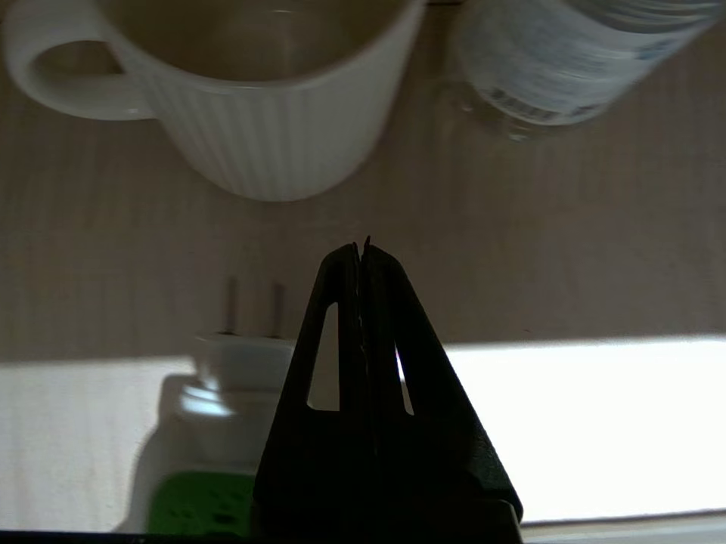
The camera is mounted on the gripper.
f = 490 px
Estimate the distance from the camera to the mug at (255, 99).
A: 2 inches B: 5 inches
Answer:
B
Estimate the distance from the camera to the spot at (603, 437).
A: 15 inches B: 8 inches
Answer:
B
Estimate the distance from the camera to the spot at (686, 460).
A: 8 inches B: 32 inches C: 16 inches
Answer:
A
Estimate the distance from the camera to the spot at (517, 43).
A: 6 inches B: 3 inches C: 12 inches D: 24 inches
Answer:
A
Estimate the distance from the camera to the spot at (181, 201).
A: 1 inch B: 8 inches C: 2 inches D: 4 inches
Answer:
B
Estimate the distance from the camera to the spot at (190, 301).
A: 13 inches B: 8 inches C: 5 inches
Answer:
B
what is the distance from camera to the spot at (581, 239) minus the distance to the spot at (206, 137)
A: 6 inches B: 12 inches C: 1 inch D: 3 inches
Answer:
D
